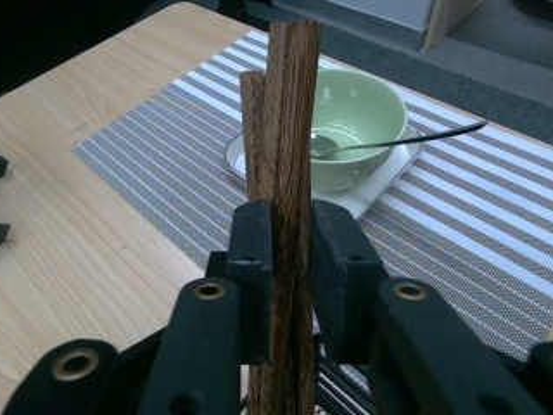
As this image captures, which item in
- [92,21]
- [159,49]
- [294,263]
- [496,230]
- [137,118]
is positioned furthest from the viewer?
[92,21]

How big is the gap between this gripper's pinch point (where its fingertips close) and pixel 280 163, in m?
0.023

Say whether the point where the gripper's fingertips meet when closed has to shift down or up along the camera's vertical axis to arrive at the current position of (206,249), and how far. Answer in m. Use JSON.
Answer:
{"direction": "down", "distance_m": 0.030}

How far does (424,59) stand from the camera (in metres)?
1.440

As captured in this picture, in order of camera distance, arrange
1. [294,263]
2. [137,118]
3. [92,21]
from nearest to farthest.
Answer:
[294,263] → [137,118] → [92,21]

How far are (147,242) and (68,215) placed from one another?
0.095 metres

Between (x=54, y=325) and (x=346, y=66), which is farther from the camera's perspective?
(x=346, y=66)

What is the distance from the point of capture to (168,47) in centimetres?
52.5

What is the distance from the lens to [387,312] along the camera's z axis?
0.067m

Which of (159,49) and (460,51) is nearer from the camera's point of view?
(159,49)

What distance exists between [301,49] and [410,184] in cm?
28.5

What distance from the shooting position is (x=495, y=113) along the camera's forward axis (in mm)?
1240

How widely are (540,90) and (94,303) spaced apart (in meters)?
1.501

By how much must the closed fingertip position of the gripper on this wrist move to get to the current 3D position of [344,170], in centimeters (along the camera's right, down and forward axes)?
(4.9, -3.5, 17.9)

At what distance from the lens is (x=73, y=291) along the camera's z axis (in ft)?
1.003

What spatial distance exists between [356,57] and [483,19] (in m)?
0.569

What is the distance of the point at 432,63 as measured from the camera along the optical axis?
4.679 feet

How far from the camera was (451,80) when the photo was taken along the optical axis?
53.30 inches

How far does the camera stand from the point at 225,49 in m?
0.511

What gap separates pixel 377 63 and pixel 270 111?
4.922ft

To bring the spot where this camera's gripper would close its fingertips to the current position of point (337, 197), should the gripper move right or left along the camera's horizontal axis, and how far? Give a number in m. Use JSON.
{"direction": "right", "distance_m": 0.052}

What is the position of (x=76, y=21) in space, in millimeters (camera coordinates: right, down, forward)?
(-755, -704, 1373)

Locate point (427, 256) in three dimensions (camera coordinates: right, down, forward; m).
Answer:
(0.120, 0.039, 0.306)

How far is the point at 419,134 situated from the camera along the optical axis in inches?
14.38

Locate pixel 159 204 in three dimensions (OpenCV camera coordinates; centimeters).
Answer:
(-11.2, -0.2, 35.5)

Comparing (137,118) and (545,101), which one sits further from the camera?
(545,101)

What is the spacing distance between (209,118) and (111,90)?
15.3 centimetres
